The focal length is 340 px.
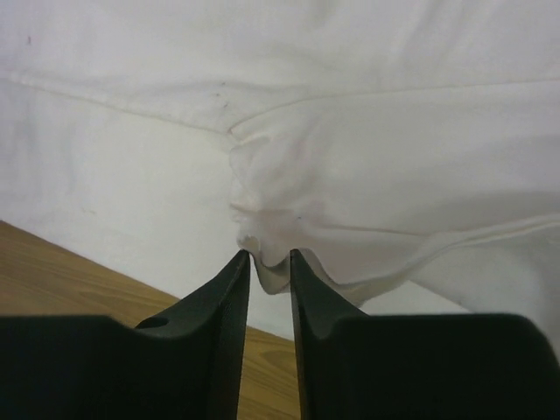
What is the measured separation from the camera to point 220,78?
18.8 centimetres

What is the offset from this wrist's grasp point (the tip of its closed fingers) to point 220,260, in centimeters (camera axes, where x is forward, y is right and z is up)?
(7.6, -3.4, -1.2)

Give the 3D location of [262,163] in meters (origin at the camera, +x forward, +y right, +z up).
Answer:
(0.176, -0.010, 0.025)

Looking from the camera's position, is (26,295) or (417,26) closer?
(417,26)

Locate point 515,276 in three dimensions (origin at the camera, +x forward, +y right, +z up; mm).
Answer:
(144, 99, -27)

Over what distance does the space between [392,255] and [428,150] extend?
51mm

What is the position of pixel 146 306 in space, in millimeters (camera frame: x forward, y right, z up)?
(273, -109, -76)

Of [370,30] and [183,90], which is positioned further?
[183,90]

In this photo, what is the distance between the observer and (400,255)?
0.527ft

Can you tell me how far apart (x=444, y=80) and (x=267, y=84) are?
81mm

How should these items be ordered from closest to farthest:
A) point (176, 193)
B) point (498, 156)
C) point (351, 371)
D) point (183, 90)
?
point (351, 371) → point (498, 156) → point (183, 90) → point (176, 193)

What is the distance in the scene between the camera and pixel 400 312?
0.558 ft

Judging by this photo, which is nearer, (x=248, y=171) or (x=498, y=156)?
(x=498, y=156)

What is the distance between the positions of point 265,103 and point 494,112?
0.100 metres

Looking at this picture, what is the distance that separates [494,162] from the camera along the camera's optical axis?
0.134 metres

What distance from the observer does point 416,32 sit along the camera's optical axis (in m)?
0.138

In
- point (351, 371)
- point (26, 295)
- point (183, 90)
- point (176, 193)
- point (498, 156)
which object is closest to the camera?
point (351, 371)

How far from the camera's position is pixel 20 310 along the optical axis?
0.369 metres

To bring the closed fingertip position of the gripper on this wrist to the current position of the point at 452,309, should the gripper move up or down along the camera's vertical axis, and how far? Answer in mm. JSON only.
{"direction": "down", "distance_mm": 26}

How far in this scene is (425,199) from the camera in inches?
5.80

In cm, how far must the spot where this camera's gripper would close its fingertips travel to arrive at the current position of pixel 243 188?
5.1

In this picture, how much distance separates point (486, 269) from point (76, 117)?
0.277m

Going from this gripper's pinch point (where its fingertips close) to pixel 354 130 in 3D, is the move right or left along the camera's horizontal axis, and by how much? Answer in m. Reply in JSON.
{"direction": "right", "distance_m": 0.038}

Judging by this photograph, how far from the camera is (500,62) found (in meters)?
0.125

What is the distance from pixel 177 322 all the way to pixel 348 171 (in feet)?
0.357

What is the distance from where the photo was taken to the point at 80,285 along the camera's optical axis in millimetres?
307

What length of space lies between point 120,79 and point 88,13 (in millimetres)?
46
